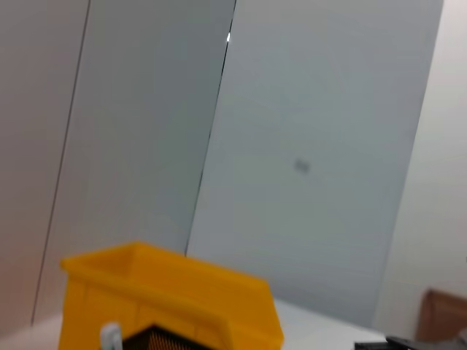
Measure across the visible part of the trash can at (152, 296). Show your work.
True size ≈ 22.4 cm
Opposite edges: (65, 296), (271, 296)
Size in the image = 271 - 65 = 206 px
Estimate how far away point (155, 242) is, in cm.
79.5
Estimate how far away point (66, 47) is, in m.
0.51
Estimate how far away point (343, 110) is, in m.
0.88
